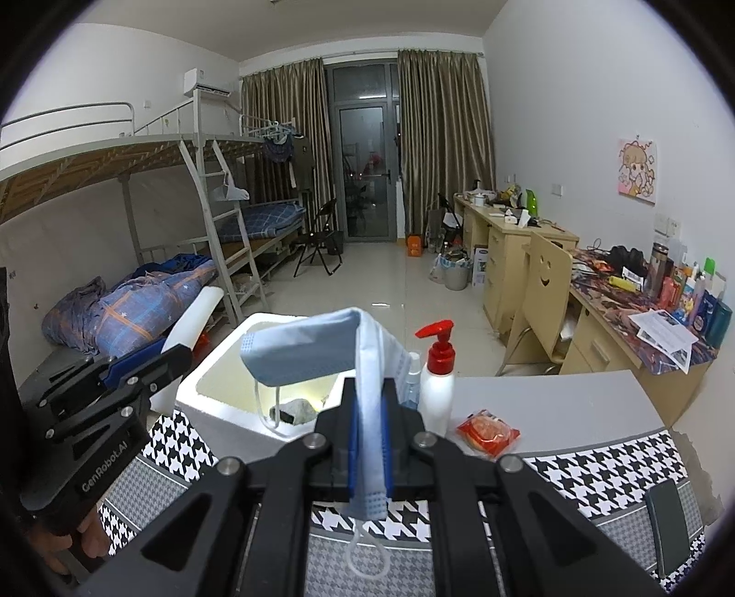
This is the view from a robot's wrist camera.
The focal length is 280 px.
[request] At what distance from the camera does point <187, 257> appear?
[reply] 5.4 ft.
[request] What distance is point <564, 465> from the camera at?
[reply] 0.9 ft.
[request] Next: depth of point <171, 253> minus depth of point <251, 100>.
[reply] -2.7 ft.
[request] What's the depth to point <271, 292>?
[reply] 8.6 ft.
